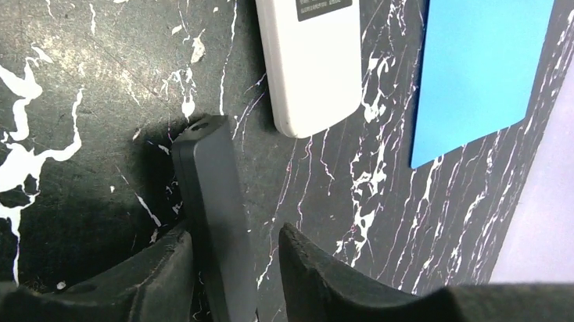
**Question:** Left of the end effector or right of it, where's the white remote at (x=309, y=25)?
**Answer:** Relative to my fingers, the white remote at (x=309, y=25) is on my right.

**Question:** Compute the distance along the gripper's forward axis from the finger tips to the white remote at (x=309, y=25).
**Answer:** Along the tool axis, the white remote at (x=309, y=25) sits beyond the tool tip by 6.0 cm.

